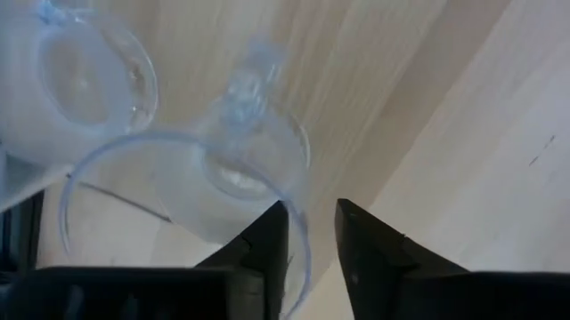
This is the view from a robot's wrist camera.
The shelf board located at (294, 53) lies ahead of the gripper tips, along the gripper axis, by 5 centimetres.
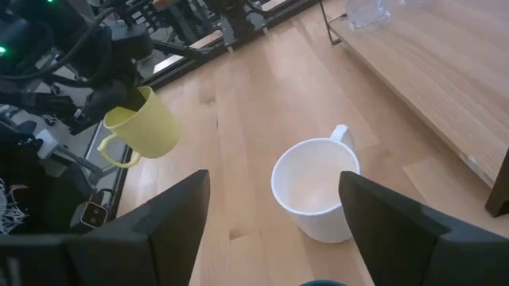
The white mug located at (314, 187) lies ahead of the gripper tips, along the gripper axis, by 17 centimetres.
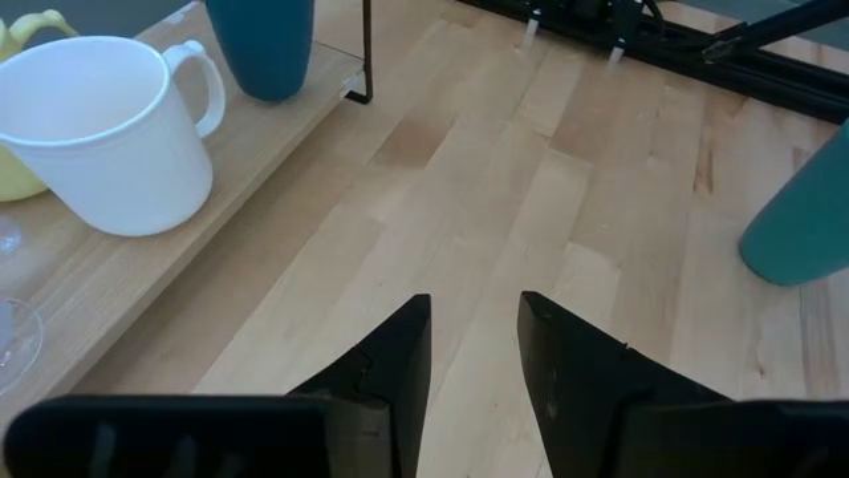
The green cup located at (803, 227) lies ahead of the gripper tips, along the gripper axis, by 20 centimetres.
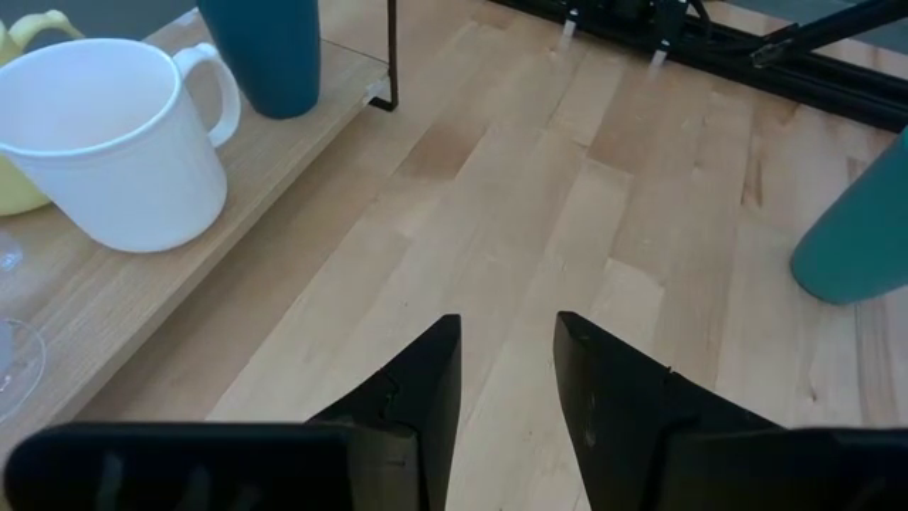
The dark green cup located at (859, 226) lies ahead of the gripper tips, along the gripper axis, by 20 centimetres.
